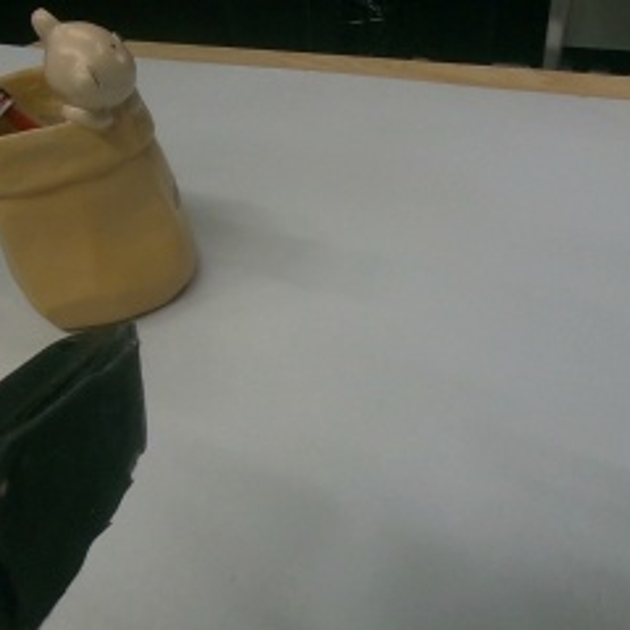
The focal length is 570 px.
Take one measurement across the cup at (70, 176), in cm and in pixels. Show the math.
Actual size ~ 11.0 cm
Edge pixels: (16, 72), (143, 314)
Size in the image = sqrt((143 - 16)**2 + (314 - 72)**2) = 273 px
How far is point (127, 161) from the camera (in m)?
0.194
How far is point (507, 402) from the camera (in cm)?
18.0
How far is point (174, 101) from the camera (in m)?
0.406
